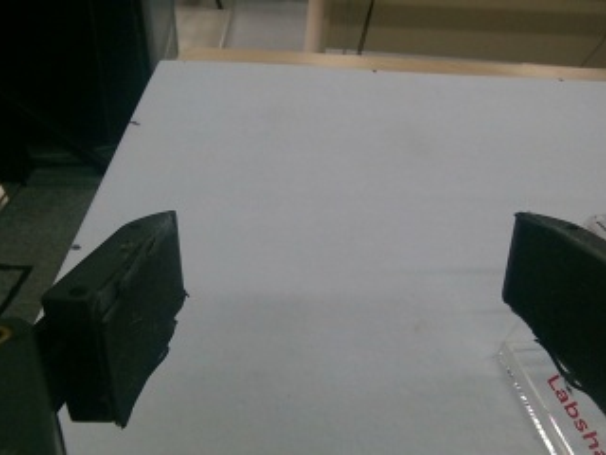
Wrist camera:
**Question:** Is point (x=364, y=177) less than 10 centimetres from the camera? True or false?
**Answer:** False.

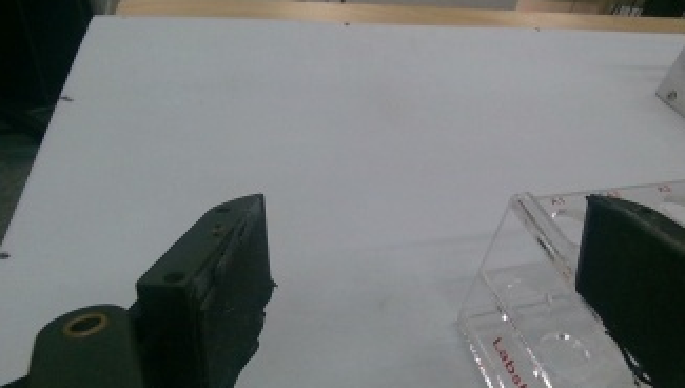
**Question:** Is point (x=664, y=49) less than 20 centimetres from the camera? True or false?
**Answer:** False.

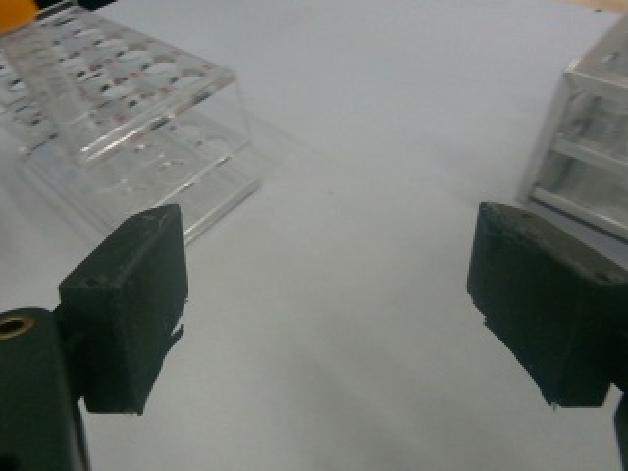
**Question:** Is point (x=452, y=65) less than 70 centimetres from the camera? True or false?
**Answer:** True.

